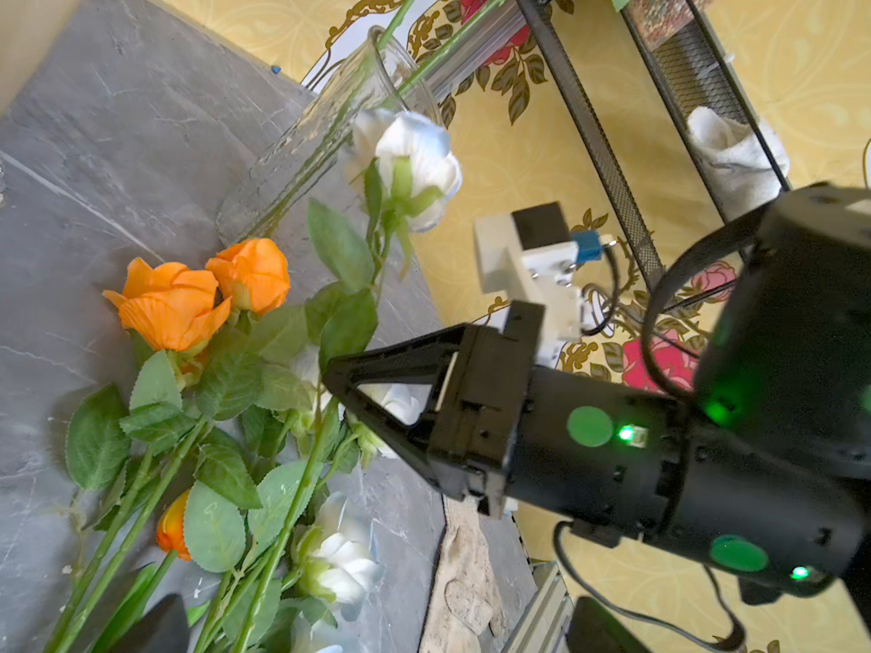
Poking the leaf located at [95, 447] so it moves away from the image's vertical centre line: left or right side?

Right.

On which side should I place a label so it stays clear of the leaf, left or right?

Right.

